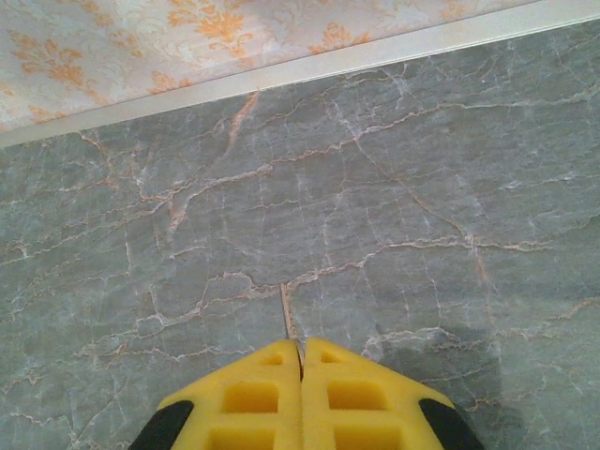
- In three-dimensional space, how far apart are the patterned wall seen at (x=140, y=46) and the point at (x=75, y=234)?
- 5.5 inches.
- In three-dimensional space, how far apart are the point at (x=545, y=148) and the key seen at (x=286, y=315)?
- 5.6 inches.
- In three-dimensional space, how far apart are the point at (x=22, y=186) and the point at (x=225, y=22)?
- 8.5 inches.
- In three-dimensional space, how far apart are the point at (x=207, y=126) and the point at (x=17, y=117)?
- 9.3 inches.
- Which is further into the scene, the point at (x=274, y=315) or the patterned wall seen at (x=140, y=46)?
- The patterned wall seen at (x=140, y=46).
